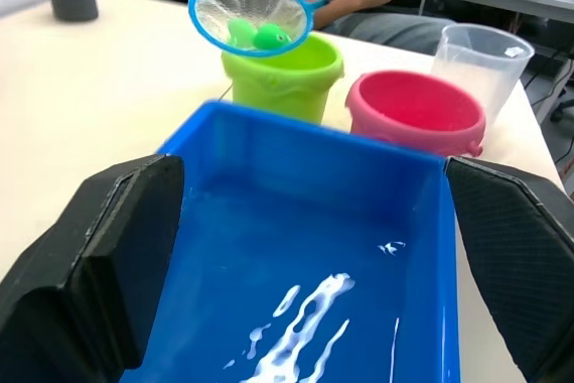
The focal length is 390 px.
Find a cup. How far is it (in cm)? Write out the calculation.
Pixel: (289, 84)
Edge pixels: (233, 95), (343, 73)
Size in the image = √((343 - 233)² + (95 - 73)²) = 112 px
Actual size ≈ 10.0 cm
Depth = focal length · actual size / size in the image = 390 · 10.0 / 112 = 34.8 cm
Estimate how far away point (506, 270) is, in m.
0.074
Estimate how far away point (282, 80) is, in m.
0.320
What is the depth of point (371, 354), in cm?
23.1
